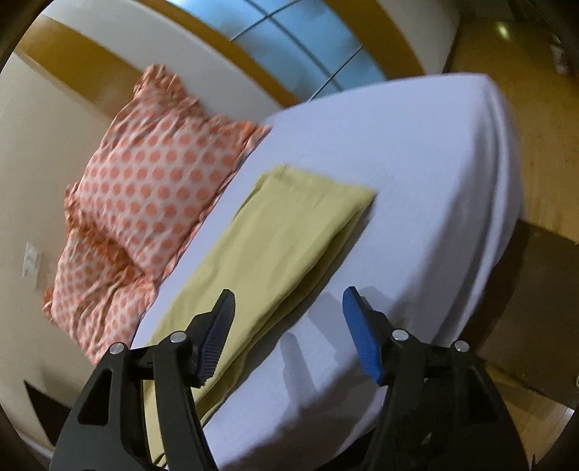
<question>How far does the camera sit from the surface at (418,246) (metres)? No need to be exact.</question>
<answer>0.12</answer>
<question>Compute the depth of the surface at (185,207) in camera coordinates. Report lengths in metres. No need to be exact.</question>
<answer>0.40</answer>
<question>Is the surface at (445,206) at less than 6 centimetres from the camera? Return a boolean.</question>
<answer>False</answer>
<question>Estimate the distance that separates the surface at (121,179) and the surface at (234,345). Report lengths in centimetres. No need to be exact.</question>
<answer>45</answer>
